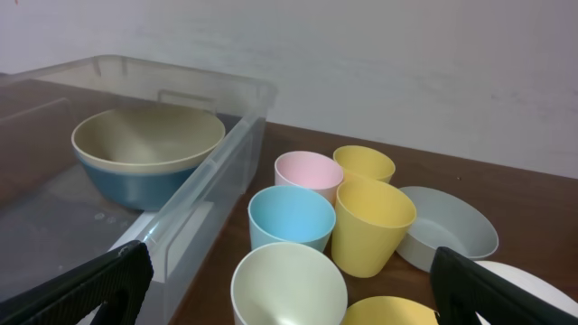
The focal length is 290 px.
Measured from the fingertips, the container at column 63, row 225 is 33 cm away.
From the viewpoint of this photo, the light blue cup at column 292, row 212 is 30 cm away.
For the fingers to point right at the yellow bowl at column 380, row 311, the wrist-cam view says move down.
